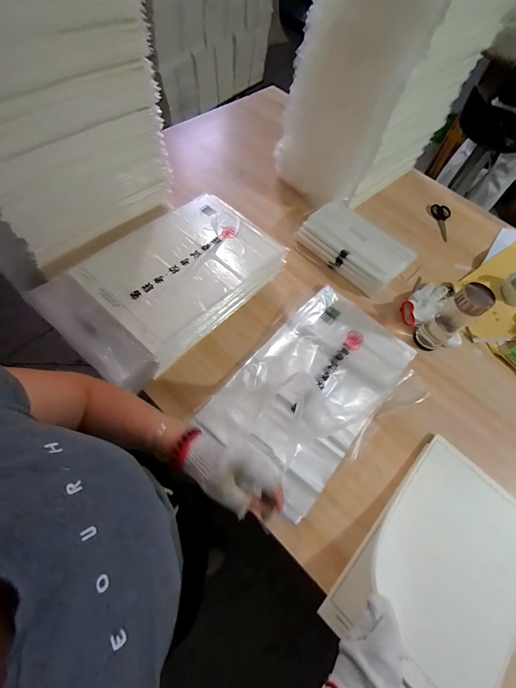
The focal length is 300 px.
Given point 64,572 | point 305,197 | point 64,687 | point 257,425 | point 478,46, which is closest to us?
point 64,687

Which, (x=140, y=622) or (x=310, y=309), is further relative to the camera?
(x=310, y=309)

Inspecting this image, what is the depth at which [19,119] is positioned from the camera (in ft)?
1.689

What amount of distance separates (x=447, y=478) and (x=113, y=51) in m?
1.014

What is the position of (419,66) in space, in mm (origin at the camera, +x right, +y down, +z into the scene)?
(335, -576, 632)

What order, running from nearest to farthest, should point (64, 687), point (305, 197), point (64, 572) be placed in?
point (64, 687)
point (64, 572)
point (305, 197)

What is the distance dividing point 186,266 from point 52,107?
34.3cm

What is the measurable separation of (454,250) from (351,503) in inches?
32.30

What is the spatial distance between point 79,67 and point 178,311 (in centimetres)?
44.2

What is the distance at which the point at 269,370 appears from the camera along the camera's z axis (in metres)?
0.670

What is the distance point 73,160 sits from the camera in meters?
0.620

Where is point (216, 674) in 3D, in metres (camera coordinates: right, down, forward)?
(-0.130, 1.045, 0.963)

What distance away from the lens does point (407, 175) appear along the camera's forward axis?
1111mm

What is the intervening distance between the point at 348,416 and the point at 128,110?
2.549 feet

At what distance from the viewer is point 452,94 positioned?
2.757ft

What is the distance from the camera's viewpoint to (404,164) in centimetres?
104.4

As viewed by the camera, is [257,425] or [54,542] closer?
[54,542]

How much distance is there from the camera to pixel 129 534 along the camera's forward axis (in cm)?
27.1

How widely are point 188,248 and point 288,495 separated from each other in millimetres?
551

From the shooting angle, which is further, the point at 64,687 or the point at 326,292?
the point at 326,292

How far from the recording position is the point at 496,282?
85.5 centimetres

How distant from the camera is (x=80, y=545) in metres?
0.235

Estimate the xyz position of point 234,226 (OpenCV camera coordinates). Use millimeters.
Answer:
(-56, -282, 728)
